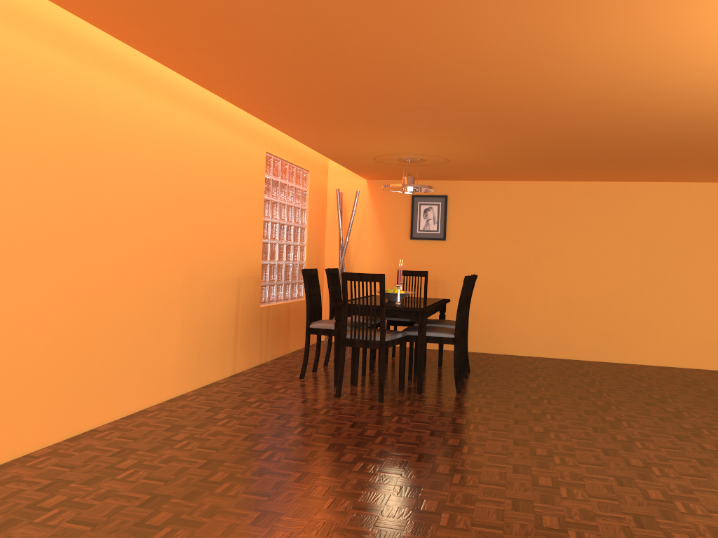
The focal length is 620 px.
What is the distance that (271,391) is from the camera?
4062 millimetres

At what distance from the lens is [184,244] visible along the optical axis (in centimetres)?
381

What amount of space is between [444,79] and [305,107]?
0.93 m

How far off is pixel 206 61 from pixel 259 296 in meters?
2.53

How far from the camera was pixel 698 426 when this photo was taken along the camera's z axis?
3.59 meters

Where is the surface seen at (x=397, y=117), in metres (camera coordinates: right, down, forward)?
(0.22, -0.88, 3.59)

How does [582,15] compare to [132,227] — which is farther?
[132,227]

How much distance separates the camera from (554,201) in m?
6.02

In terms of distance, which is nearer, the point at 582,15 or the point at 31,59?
the point at 582,15

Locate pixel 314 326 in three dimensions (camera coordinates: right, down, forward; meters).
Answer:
(-0.32, 0.42, 4.49)

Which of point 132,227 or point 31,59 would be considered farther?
point 132,227

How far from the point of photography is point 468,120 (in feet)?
11.8

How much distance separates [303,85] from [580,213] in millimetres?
3829

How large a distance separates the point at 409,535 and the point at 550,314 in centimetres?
439

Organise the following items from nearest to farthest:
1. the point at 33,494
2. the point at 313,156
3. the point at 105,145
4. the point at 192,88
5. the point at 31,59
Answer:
the point at 33,494
the point at 31,59
the point at 105,145
the point at 192,88
the point at 313,156

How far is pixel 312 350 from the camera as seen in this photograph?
589cm

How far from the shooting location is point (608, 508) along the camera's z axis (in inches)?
90.5

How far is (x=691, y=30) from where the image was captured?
213cm

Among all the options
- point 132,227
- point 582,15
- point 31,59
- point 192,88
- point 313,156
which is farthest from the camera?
point 313,156

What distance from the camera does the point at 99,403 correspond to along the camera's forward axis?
3096 millimetres

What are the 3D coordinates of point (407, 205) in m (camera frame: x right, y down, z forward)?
(0.49, -0.65, 6.38)

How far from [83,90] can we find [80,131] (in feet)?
0.63

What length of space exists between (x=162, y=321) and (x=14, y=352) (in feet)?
3.59
